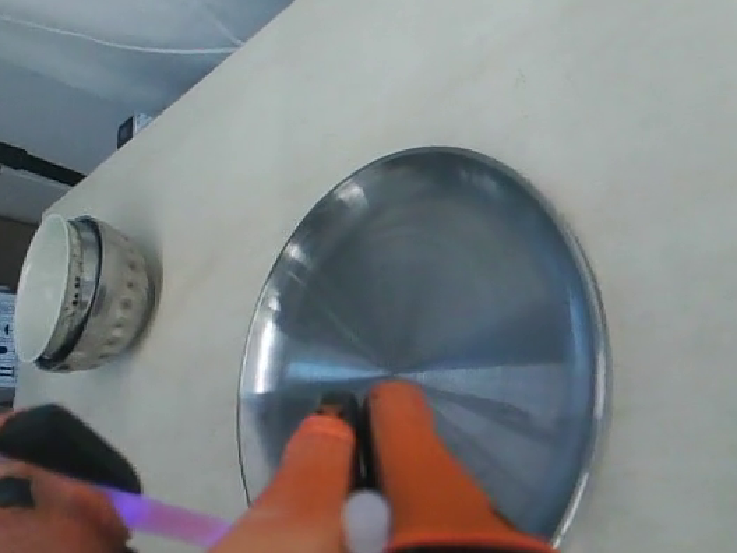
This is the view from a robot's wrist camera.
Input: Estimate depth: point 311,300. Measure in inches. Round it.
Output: 18 inches.
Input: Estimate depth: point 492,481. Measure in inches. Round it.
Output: 13 inches.
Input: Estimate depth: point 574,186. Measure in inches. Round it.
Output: 13 inches.
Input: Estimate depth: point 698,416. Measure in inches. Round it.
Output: 11 inches.
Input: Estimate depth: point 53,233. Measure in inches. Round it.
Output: 24 inches.
